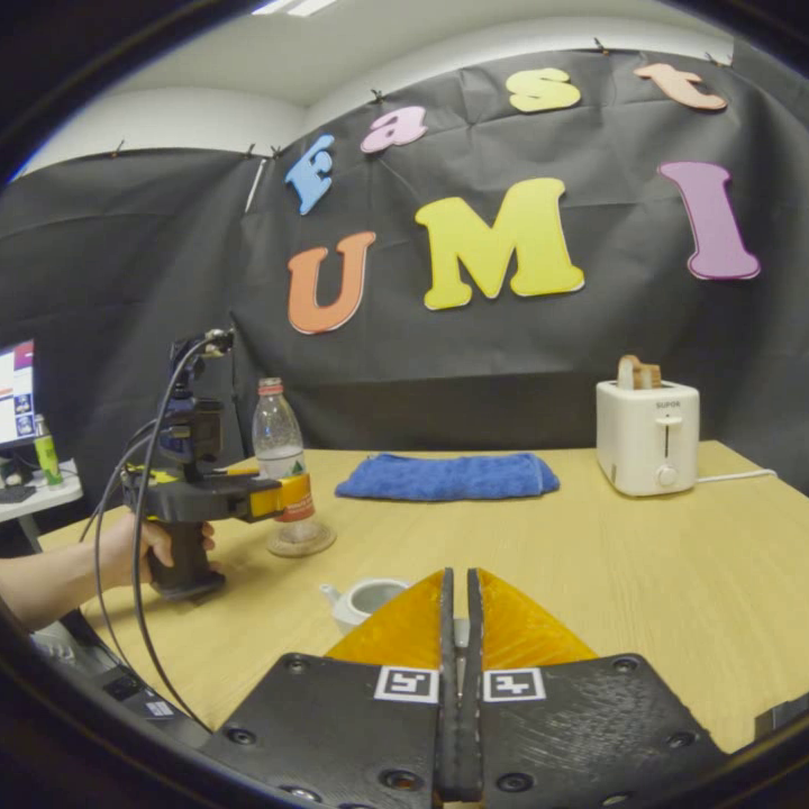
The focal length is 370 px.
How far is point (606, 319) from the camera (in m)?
0.670
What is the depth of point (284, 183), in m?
1.023
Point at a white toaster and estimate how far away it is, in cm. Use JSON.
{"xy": [645, 417], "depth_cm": 45.5}
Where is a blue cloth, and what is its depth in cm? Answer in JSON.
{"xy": [390, 475], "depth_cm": 62.8}
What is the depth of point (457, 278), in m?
0.796
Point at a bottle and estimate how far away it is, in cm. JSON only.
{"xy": [300, 537], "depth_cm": 41.3}
